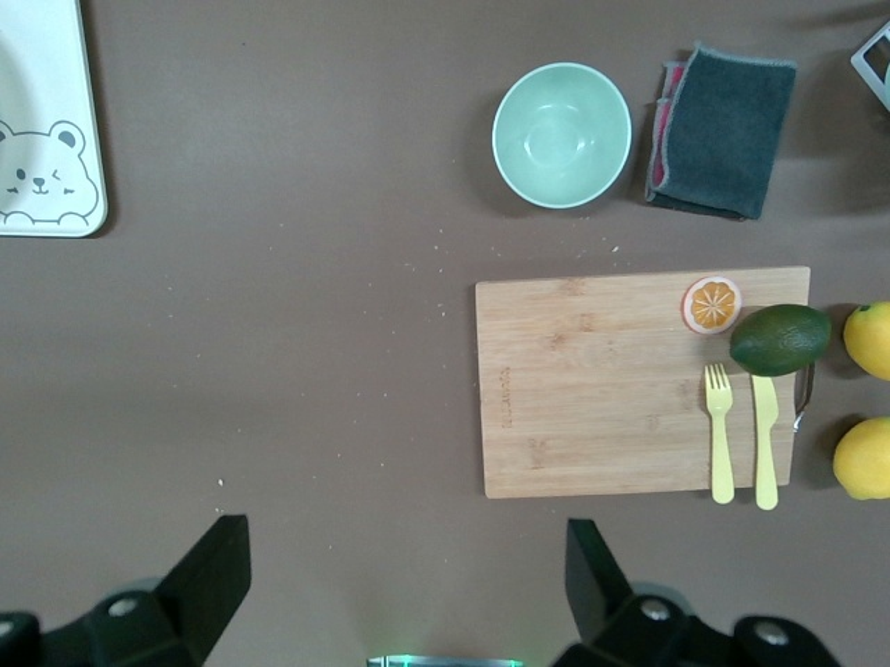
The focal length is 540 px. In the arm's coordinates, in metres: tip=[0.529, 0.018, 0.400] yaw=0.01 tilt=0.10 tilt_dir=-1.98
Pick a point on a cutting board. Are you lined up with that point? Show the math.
Cutting board: at (591, 361)
Spot straight below the gripper: (450, 311)
Error right in the picture ≈ 0.144 m
Error up in the picture ≈ -0.050 m
Picture right, in the arm's axes = (cos(yaw), sin(yaw)) = (cos(0.01), sin(0.01)) = (1.000, 0.010)
Picture up, in the arm's axes = (-sin(yaw), cos(yaw)) = (-0.010, 1.000)
Move = error right × picture right + error up × picture up = 0.144 × (1.000, 0.010) + (-0.050) × (-0.010, 1.000) = (0.144, -0.049) m
Target = tip + move = (0.529, 0.018) + (0.144, -0.049) = (0.673, -0.031) m
Distance to move = √(0.144² + (-0.049)²) = 0.152 m
Lined up (within 0.02 m)? 0.152 ≥ 0.02, so no
